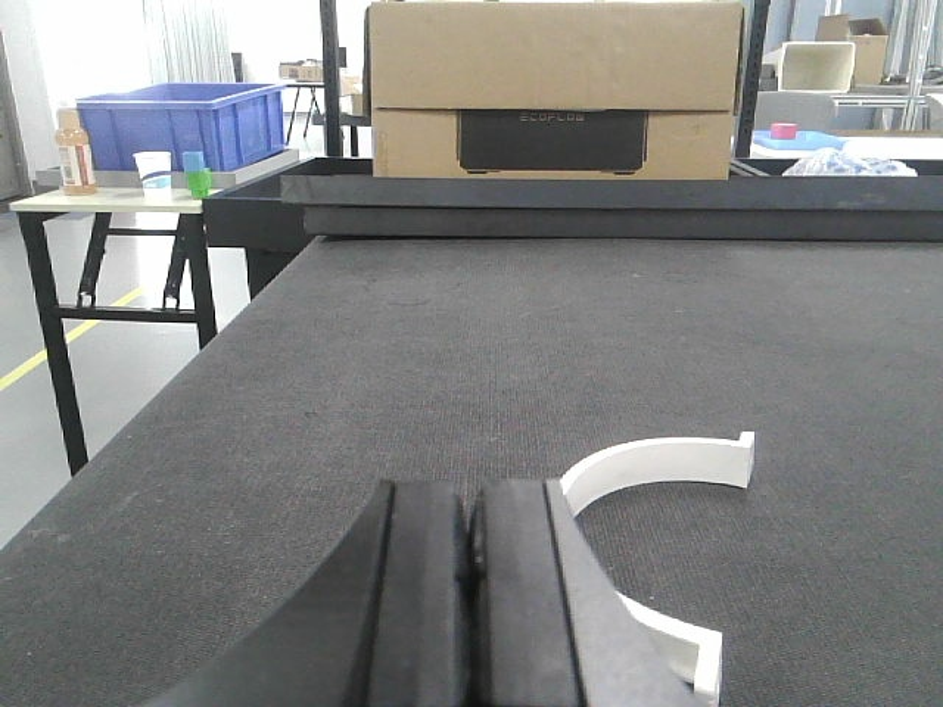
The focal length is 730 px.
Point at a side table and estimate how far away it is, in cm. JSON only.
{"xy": [109, 202], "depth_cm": 136.5}
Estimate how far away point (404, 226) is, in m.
0.945
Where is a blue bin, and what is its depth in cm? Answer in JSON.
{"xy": [180, 124], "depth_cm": 143.6}
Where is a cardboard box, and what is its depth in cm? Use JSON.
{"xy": [551, 87], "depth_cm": 90.5}
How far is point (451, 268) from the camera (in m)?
0.830
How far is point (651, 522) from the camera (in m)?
0.384
